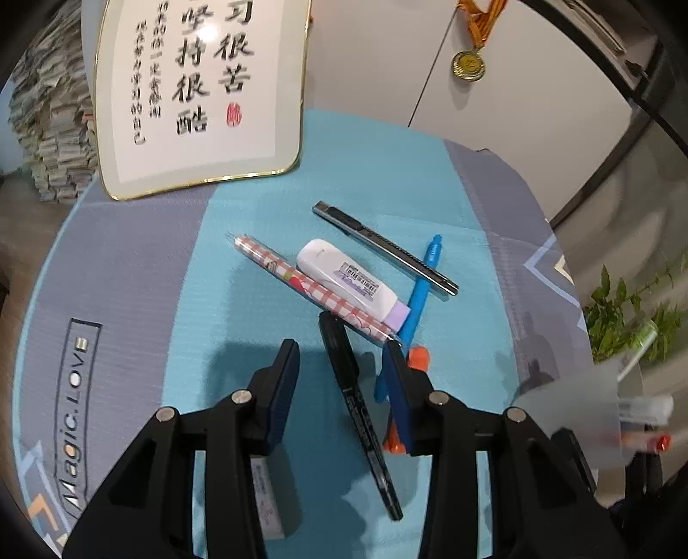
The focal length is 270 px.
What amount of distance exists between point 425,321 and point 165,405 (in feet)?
0.577

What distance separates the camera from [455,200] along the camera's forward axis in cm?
24.9

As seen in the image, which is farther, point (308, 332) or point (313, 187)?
point (313, 187)

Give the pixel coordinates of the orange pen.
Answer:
(415,361)

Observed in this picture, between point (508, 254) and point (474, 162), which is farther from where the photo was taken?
point (474, 162)

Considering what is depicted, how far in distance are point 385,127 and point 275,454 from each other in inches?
14.16

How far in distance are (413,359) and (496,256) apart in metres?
0.145

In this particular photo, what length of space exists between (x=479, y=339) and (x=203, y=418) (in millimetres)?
182

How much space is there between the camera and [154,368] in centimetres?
12.2

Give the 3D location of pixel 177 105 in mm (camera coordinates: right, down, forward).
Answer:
(-133, -139, 143)

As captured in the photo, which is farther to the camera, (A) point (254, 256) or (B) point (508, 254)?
(B) point (508, 254)

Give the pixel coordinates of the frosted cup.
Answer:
(568, 413)

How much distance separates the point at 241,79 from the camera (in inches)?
5.90

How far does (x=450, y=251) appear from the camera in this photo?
0.211 metres

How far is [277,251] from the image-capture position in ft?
0.582

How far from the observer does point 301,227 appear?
19.1 centimetres

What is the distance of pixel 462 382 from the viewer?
0.158 metres

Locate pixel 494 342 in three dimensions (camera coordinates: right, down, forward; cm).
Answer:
(11.6, 4.8, 17.8)

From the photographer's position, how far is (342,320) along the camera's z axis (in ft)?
0.525
